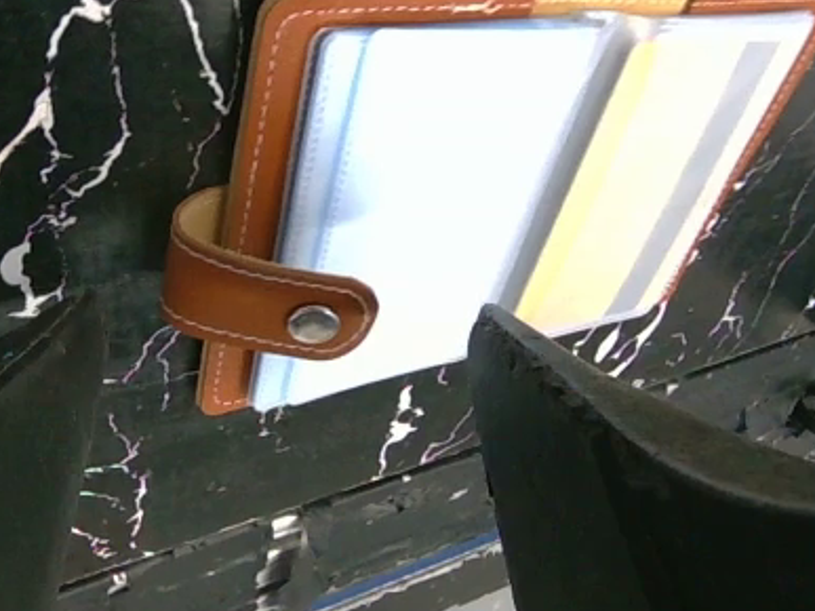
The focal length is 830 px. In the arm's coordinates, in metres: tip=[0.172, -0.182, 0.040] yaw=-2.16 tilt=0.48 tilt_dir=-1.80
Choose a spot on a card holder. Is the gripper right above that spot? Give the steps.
Card holder: pixel (253, 304)
Spot straight below the gripper: (282, 315)
Error right in the image ≈ -0.004 m
Error up in the image ≈ 0.002 m
Image right, in the arm's axes = (cos(yaw), sin(yaw)) = (cos(-2.16), sin(-2.16)) = (-0.556, -0.831)
Image up, in the arm's axes = (-sin(yaw), cos(yaw)) = (0.831, -0.556)
Move = error right × image right + error up × image up = -0.004 × (-0.556, -0.831) + 0.002 × (0.831, -0.556) = (0.004, 0.002) m
Target = tip + move = (0.172, -0.182) + (0.004, 0.002) = (0.176, -0.180) m
Length of the move = √(0.004² + 0.002²) = 0.004 m
Lined up (within 0.02 m)? 0.004 < 0.02, so yes
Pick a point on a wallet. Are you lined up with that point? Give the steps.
Wallet: pixel (529, 150)
Spot straight below the gripper: (282, 315)
Error right in the image ≈ 0.065 m
Error up in the image ≈ 0.006 m
Image right, in the arm's axes = (cos(yaw), sin(yaw)) = (cos(-2.16), sin(-2.16)) = (-0.556, -0.831)
Image up, in the arm's axes = (-sin(yaw), cos(yaw)) = (0.831, -0.556)
Move = error right × image right + error up × image up = 0.065 × (-0.556, -0.831) + 0.006 × (0.831, -0.556) = (-0.031, -0.057) m
Target = tip + move = (0.172, -0.182) + (-0.031, -0.057) = (0.141, -0.239) m
Length of the move = √((-0.031)² + (-0.057)²) = 0.065 m
Lined up (within 0.02 m)? 0.065 ≥ 0.02, so no
